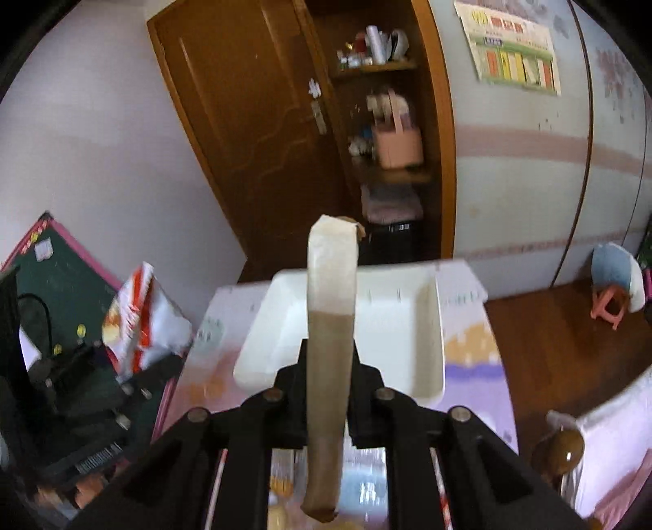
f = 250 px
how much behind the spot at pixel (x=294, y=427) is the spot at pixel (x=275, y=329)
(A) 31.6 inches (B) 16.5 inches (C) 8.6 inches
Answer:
(B)
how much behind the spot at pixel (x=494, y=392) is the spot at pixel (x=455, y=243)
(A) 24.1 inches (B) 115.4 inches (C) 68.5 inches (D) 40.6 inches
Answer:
(A)
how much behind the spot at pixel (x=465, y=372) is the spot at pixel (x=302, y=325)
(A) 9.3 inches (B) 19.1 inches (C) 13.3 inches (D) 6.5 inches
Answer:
(D)
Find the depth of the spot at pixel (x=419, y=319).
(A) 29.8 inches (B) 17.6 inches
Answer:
(B)
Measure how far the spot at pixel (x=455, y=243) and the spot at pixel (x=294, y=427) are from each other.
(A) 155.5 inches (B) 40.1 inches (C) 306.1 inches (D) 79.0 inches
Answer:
(B)
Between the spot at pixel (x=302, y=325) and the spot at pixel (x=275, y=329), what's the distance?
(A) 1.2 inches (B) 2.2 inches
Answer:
(B)
